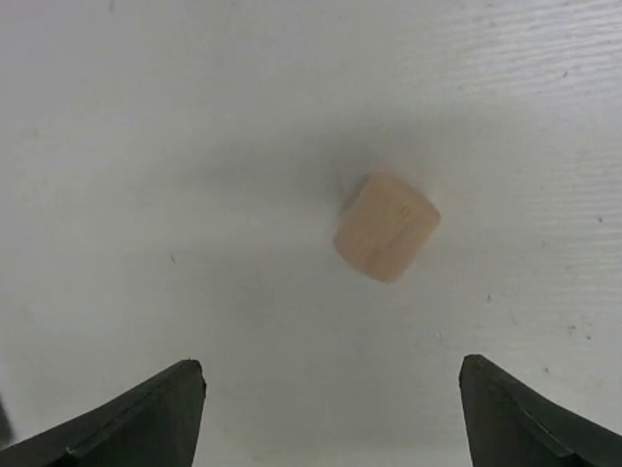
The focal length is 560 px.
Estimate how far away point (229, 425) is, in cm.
26.6
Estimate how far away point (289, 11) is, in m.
0.20
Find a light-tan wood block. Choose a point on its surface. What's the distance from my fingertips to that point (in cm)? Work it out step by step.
Where the fingertips would meet: pixel (331, 368), depth: about 14.9 cm
Light-tan wood block: pixel (391, 220), depth: about 19.8 cm
Forward = object depth - fingertip depth = 19.8 - 14.9 = 4.9 cm
Right of the fingertips: about 1.9 cm
Down from the fingertips: about -4.6 cm
Distance = sqrt(forward^2 + right^2 + down^2) = sqrt(4.9^2 + 1.9^2 + (-4.6)^2) = 7.0 cm
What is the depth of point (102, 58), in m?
0.22
